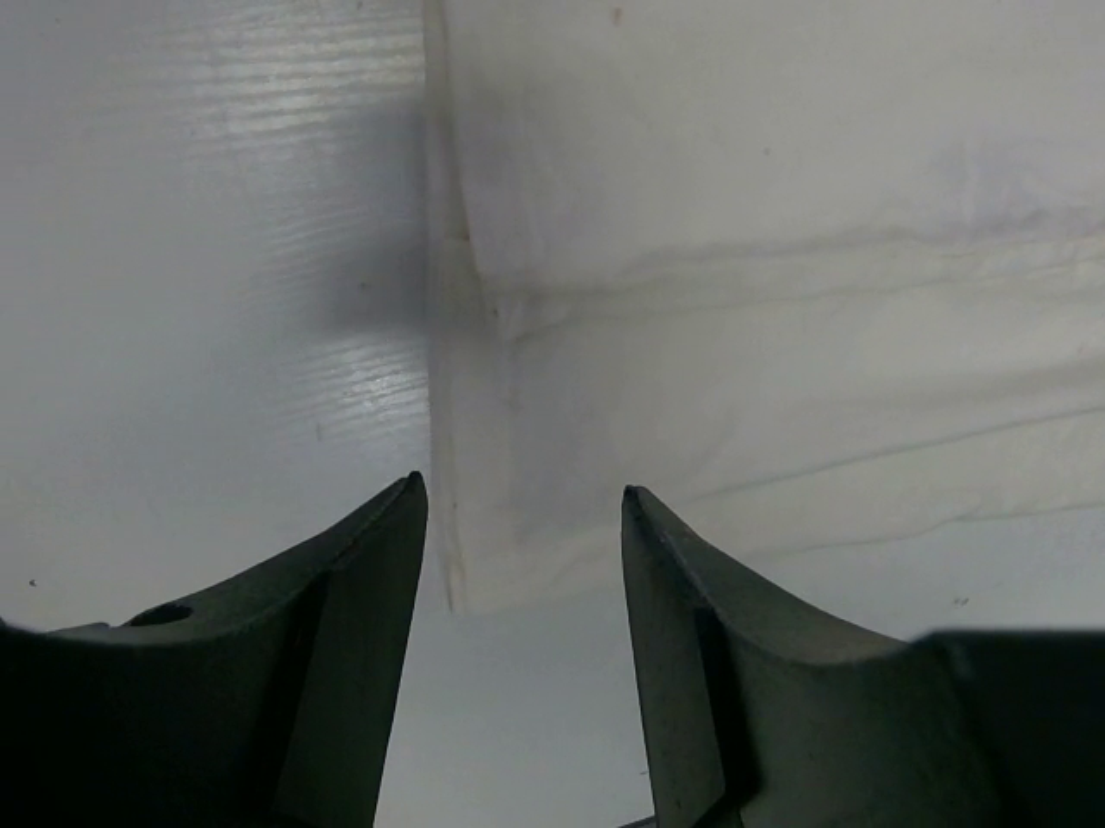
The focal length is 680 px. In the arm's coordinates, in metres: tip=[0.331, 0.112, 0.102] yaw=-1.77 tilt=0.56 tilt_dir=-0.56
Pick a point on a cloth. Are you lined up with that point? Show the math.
Cloth: pixel (769, 271)
Spot straight below the gripper: (477, 372)
Error right in the image ≈ 0.104 m
Error up in the image ≈ 0.033 m
Image right, in the arm's axes = (cos(yaw), sin(yaw)) = (cos(-1.77), sin(-1.77)) = (-0.198, -0.980)
Image up, in the arm's axes = (-sin(yaw), cos(yaw)) = (0.980, -0.198)
Move = error right × image right + error up × image up = 0.104 × (-0.198, -0.980) + 0.033 × (0.980, -0.198) = (0.012, -0.108) m
New position = tip + move = (0.331, 0.112) + (0.012, -0.108) = (0.343, 0.004) m
Length of the move = √(0.012² + (-0.108)²) = 0.109 m
Lined up (within 0.02 m)? 0.109 ≥ 0.02, so no
